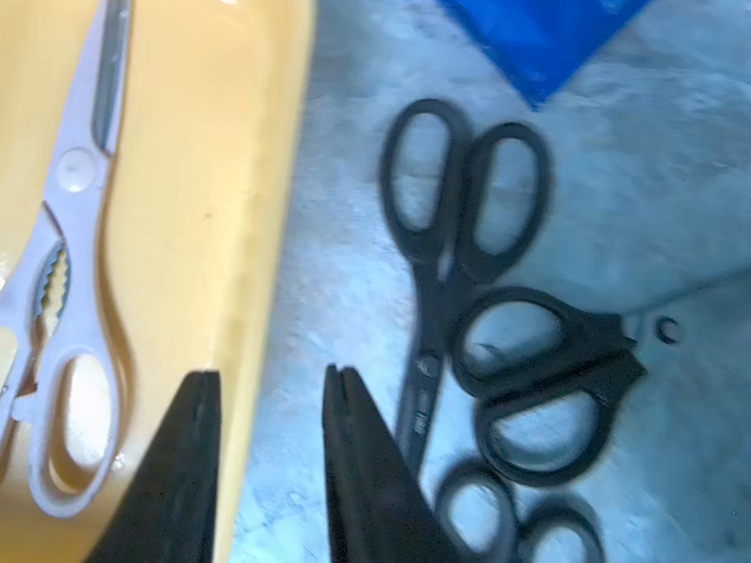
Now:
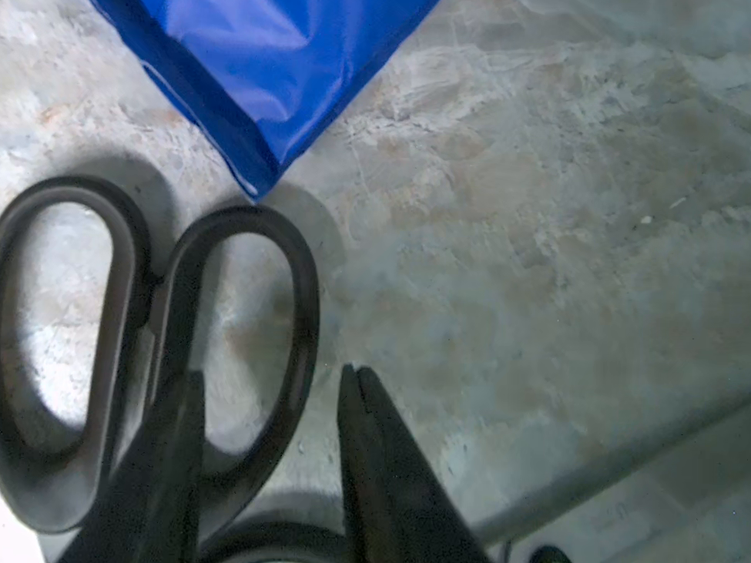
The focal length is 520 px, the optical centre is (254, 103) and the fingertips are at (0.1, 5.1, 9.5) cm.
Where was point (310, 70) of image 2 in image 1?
[557, 59]
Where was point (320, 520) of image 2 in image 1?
[541, 287]
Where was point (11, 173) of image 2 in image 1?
[389, 99]
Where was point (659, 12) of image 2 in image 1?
[726, 58]
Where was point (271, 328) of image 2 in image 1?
[518, 192]
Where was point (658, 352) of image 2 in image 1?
[724, 234]
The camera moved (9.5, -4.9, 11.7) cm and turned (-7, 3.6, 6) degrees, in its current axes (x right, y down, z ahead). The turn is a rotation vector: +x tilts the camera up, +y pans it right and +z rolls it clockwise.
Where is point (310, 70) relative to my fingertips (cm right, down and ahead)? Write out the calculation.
Same point in image 1: (557, 59)
Lens distortion: small
Corrected for the turn = (557, 59) rotated by (7, -3.6, -6) degrees = (511, -33)
Shift in x = 511 - 310 = 201 px
Pixels from centre = 511 - 254 = 257 px
Depth = (focal length * move right - pixels from centre * move ahead) / shift = (520 * 9.5 - 257 * 11.7) / 201 = (4940 - 3006.9) / 201 = 1933.1 / 201 = 9.6 cm
Right of the camera = (x - centre x) * depth / focal length = (310 - 254) * 9.6 / 520 = 1.0 cm
Down from the camera = (y - centre y) * depth / focal length = (70 - 103) * 9.6 / 520 = -0.6 cm
Offset = (right, down, depth) - fingertips = (1.0, -0.6, 9.6) - (0.1, 5.1, 9.5) = (0.9, -5.7, 0.1) cm
Between the fingers? no
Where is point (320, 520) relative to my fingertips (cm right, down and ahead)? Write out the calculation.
Same point in image 1: (541, 287)
Lens distortion: small
Corrected for the turn = (541, 287) rotated by (7, -3.6, -6) degrees = (505, 187)
Shift in y = 187 - 520 = -333 px
Pixels from centre = 187 - 103 = 84 px
Depth = (focal length * move down - pixels from centre * move ahead) / shift = (520 * (-4.9) - 84 * 11.7) / (-333) = (-2548 - 982.8) / (-333) = -3530.8 / (-333) = 10.6 cm
Right of the camera ~ 1.3 cm
Down from the camera ~ 8.0 cm
Offset = (right, down, depth) - fingertips = (1.3, 8.0, 10.6) - (0.1, 5.1, 9.5) = (1.2, 2.9, 1.1) cm
Between the fingers? no
